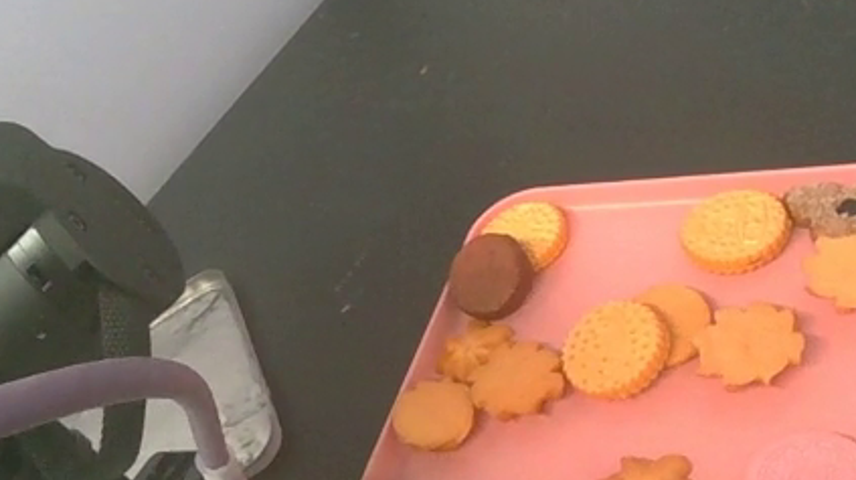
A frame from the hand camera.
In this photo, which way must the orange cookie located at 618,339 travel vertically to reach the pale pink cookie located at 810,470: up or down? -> Down
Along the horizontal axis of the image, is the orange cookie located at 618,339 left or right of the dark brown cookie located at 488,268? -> Right
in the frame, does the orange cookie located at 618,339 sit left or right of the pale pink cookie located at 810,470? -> Left
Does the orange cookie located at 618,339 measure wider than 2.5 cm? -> Yes
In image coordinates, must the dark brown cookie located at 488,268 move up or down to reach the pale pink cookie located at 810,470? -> Down
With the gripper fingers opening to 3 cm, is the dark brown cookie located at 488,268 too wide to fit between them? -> Yes
